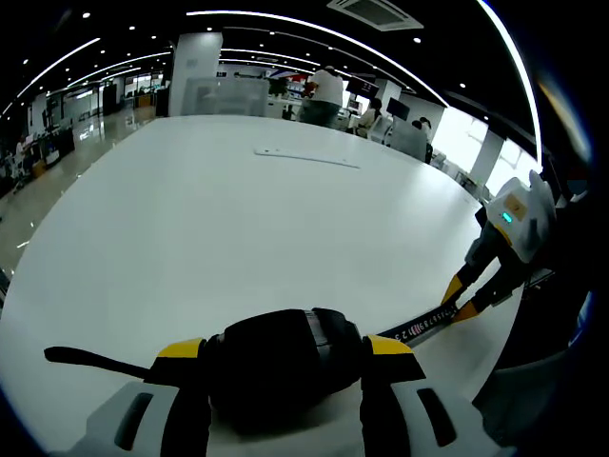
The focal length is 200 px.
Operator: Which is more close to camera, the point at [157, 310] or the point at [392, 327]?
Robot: the point at [157, 310]
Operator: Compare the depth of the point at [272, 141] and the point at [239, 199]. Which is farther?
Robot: the point at [272, 141]
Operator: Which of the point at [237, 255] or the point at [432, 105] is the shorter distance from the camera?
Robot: the point at [237, 255]
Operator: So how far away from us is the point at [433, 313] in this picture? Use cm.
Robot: about 19.3 cm
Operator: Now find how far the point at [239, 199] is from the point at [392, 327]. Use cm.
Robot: about 26.2 cm
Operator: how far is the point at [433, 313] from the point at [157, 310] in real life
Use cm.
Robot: about 29.8 cm
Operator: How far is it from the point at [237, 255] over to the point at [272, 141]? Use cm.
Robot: about 48.3 cm
